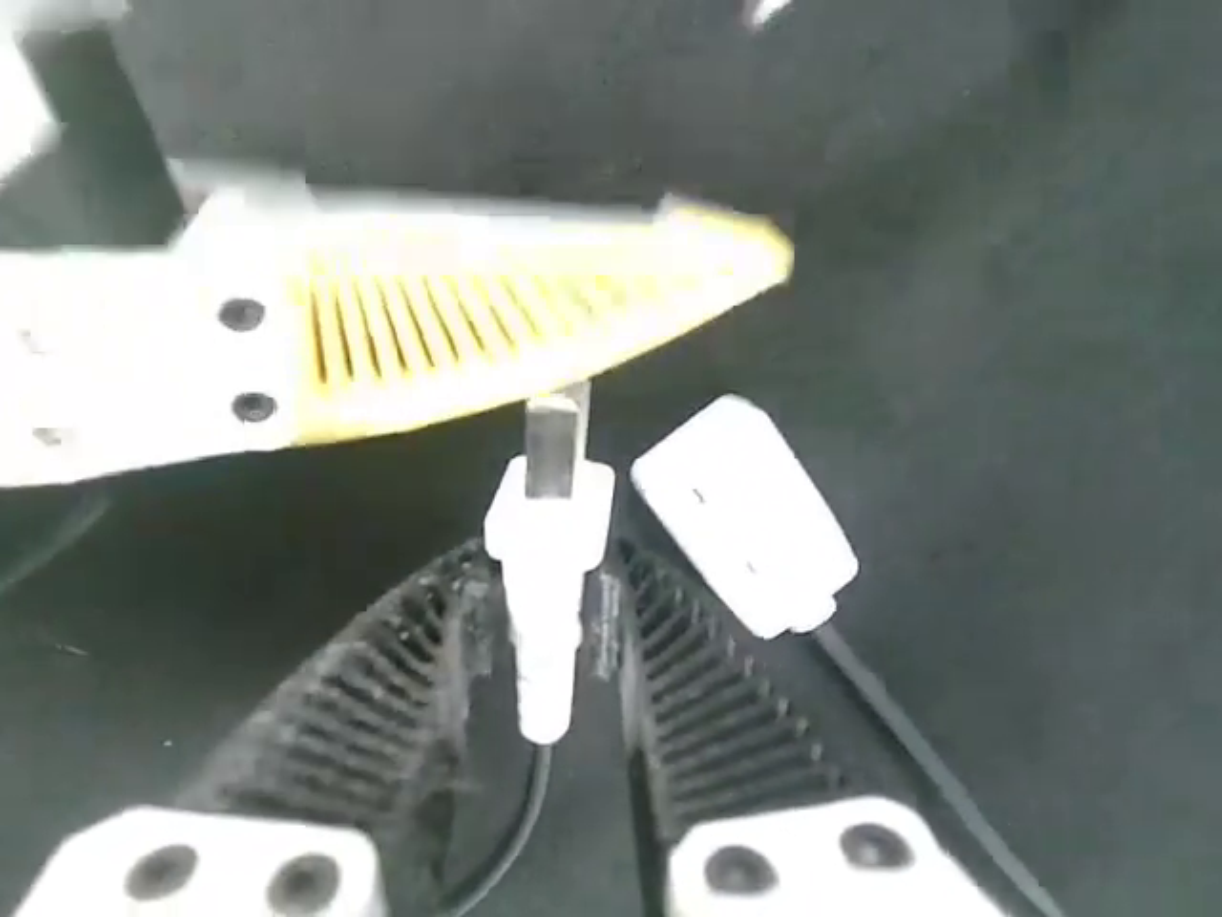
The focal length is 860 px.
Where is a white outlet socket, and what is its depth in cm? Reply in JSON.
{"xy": [745, 516], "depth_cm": 18.3}
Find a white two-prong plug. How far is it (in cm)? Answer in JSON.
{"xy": [545, 553], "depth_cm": 11.8}
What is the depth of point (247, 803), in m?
0.079
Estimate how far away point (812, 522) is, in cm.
19.0
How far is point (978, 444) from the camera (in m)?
0.206
